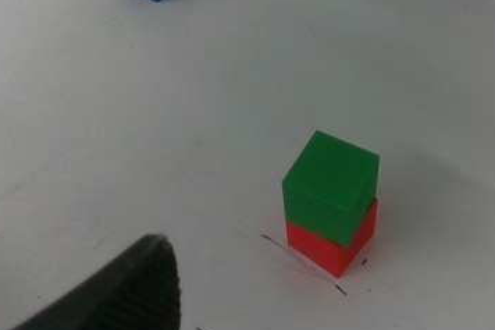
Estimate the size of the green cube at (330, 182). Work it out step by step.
Real span ≈ 7.0 cm
Edges: (309, 230), (349, 143)
Span in pixels = sqrt((349 - 309)^2 + (230 - 143)^2) = 96 px
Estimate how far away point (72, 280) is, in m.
0.474
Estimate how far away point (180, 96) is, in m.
0.590
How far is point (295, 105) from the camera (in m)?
0.586
